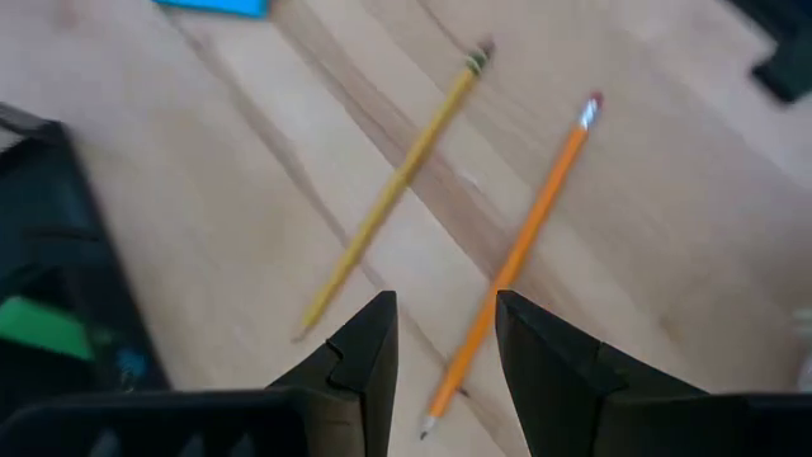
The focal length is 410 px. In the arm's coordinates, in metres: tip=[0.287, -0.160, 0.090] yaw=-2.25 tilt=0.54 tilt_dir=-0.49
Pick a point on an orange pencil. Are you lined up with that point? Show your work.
Orange pencil: at (514, 260)
Going straight down, the gripper lands at: (452, 306)
Offset right in the image ≈ 0.030 m
Offset up in the image ≈ 0.020 m
Image right, in the arm's axes = (cos(yaw), sin(yaw)) = (cos(-2.25), sin(-2.25)) = (-0.628, -0.778)
Image up, in the arm's axes = (-sin(yaw), cos(yaw)) = (0.778, -0.628)
Move = offset right · image right + offset up · image up = 0.030 · (-0.628, -0.778) + 0.020 · (0.778, -0.628) = (-0.003, -0.036) m
Goal = tip + move = (0.287, -0.160) + (-0.003, -0.036) = (0.284, -0.196) m
Distance to move = √((-0.003)² + (-0.036)²) = 0.036 m
Lined up (within 0.02 m)? 0.036 ≥ 0.02, so no
